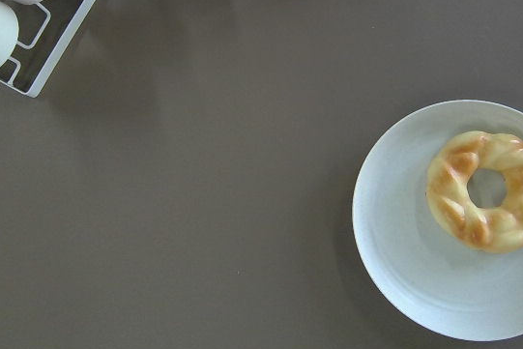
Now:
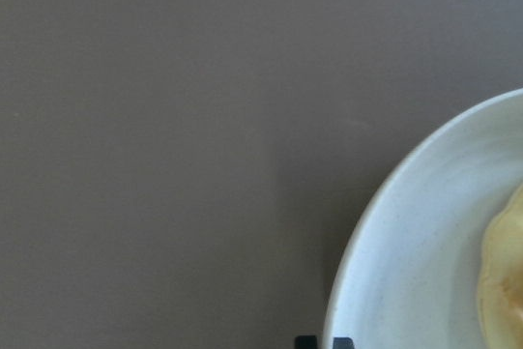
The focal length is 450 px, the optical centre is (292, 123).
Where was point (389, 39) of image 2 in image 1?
[423, 83]
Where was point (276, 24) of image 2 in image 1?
[374, 82]
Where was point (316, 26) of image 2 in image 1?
[391, 81]
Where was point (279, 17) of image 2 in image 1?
[375, 79]
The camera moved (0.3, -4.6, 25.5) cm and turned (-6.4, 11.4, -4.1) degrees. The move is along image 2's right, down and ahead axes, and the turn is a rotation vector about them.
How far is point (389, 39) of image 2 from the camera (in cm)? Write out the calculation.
In image 1: (423, 83)
Lens distortion: small
With the camera's turn undone = (423, 83) rotated by (6.4, -11.4, 4.1) degrees = (335, 40)
Shift in x = 335 - 389 = -54 px
Pixels from centre = 335 - 292 = 43 px
Depth = (focal length * move right - pixels from centre * move ahead) / shift = (450 * 0.3 - 43 * 25.5) / (-54) = (135 - 1096.5) / (-54) = -961.5 / (-54) = 17.8 cm
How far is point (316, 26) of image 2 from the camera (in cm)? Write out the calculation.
In image 1: (391, 81)
Lens distortion: small
With the camera's turn undone = (391, 81) rotated by (6.4, -11.4, 4.1) degrees = (305, 35)
Shift in x = 305 - 316 = -11 px
Pixels from centre = 305 - 292 = 13 px
Depth = (focal length * move right - pixels from centre * move ahead) / shift = (450 * 0.3 - 13 * 25.5) / (-11) = (135 - 331.5) / (-11) = -196.5 / (-11) = 17.9 cm
